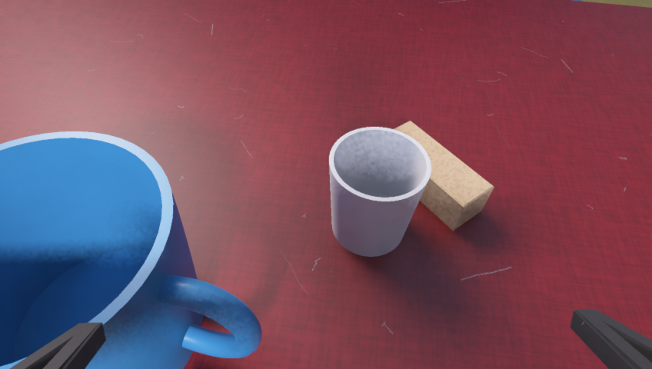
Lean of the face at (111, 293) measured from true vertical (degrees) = 90
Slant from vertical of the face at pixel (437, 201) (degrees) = 0
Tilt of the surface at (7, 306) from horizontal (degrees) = 85
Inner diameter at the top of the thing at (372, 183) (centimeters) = 4.5
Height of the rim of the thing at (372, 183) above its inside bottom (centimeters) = 4.6
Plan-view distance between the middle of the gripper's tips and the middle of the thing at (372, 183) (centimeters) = 10.5
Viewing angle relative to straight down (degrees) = 40
